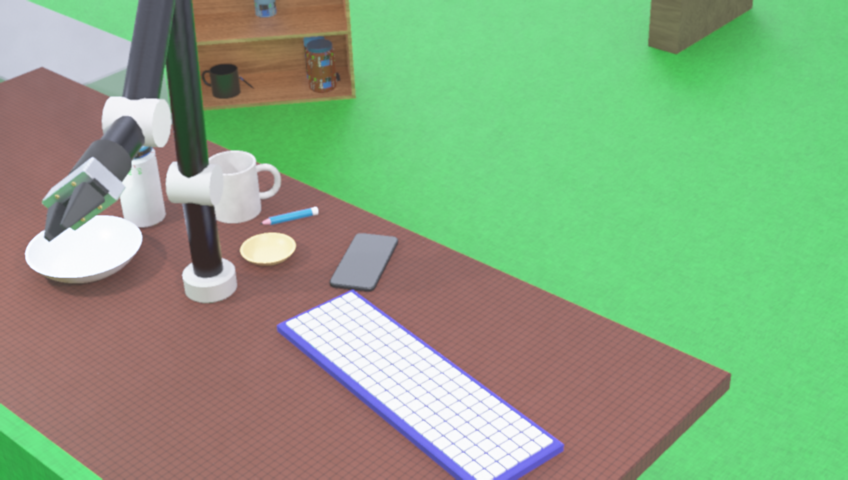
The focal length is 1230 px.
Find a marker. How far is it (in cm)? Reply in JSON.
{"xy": [291, 216], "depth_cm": 196.0}
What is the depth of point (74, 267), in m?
1.865
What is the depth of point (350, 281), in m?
1.801
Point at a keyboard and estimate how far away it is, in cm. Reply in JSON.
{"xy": [420, 391], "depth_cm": 157.0}
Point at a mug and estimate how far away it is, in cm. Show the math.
Location: (241, 186)
Edges: (242, 152), (250, 218)
Apparent span = √((250 - 242)² + (218 - 152)²) = 66 px
Physical span ≈ 10.9 cm
Depth = focal length · physical span / apparent span = 1230 · 10.9 / 66 = 203.1 cm
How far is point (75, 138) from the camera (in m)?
2.234
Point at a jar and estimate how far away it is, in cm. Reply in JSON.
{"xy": [143, 191], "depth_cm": 192.3}
